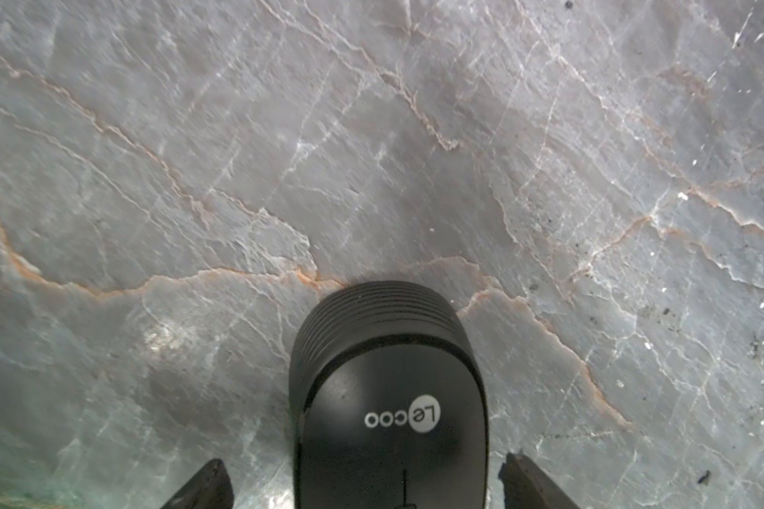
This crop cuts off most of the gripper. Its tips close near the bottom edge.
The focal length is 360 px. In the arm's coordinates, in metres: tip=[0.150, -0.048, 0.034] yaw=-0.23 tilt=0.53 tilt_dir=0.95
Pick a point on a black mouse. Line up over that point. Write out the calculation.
Black mouse: pixel (392, 460)
Going straight down, the gripper lands at: (367, 484)
Error right in the picture: about 0.007 m
Error up in the picture: about 0.006 m
Picture right, in the arm's axes = (cos(yaw), sin(yaw)) = (cos(-0.23), sin(-0.23)) = (0.974, -0.228)
Picture up, in the arm's axes = (-sin(yaw), cos(yaw)) = (0.228, 0.974)
Move = error right * picture right + error up * picture up = 0.007 * (0.974, -0.228) + 0.006 * (0.228, 0.974) = (0.008, 0.004) m
Target = tip + move = (0.150, -0.048) + (0.008, 0.004) = (0.158, -0.044) m
Length of the move = sqrt(0.008^2 + 0.004^2) = 0.009 m
Already lined up (within 0.02 m)? 0.009 < 0.02, so yes
